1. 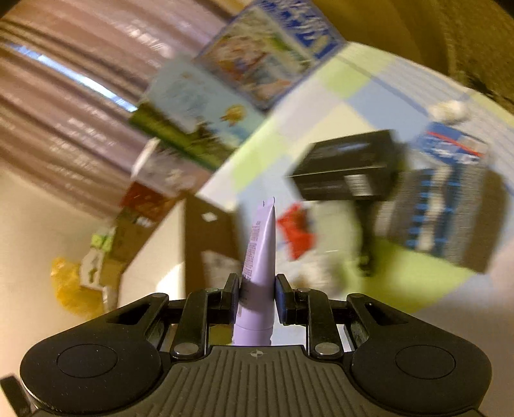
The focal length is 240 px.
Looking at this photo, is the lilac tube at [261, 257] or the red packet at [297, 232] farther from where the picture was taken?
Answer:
red packet
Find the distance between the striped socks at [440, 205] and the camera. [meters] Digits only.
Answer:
0.176
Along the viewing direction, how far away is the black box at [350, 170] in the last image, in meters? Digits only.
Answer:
0.235
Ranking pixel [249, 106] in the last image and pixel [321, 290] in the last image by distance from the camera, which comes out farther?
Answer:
pixel [249, 106] in the last image
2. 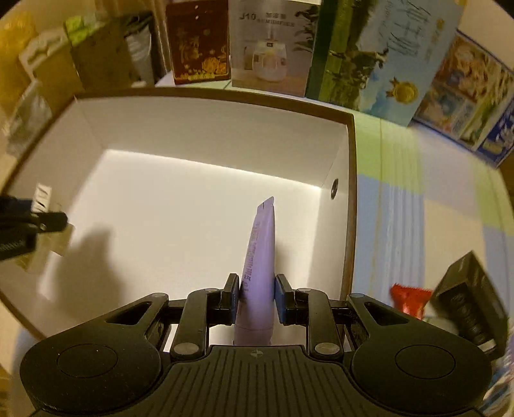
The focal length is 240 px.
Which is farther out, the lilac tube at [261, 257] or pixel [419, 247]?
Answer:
pixel [419, 247]
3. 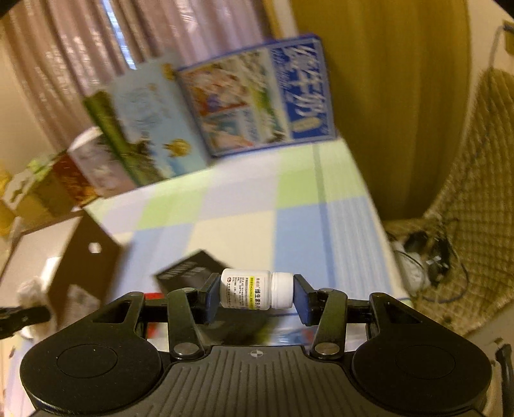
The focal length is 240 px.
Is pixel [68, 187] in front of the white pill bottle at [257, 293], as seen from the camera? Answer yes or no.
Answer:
No
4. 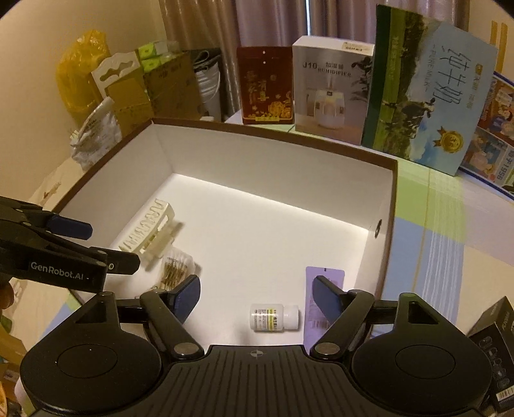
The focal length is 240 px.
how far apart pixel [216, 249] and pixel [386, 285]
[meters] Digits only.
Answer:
0.217
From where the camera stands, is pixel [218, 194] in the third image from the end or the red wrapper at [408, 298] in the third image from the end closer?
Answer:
red wrapper at [408, 298] in the third image from the end
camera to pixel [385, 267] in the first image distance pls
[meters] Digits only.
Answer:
0.232
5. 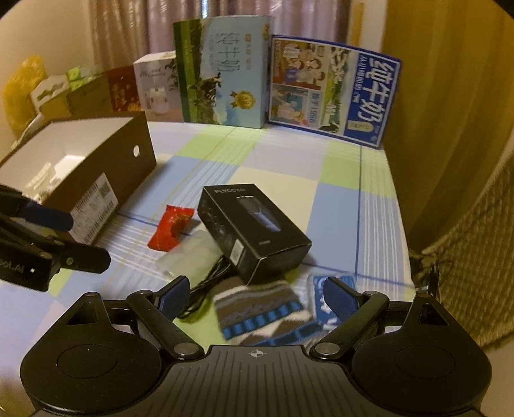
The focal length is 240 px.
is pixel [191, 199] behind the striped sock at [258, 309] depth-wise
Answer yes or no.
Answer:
Yes
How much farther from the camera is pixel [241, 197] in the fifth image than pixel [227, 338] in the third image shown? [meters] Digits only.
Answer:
0.085
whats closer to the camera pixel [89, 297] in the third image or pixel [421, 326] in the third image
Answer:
pixel [421, 326] in the third image
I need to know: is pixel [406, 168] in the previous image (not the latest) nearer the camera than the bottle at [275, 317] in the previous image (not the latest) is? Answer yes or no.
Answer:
No
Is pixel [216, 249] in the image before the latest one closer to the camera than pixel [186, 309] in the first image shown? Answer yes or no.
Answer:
No
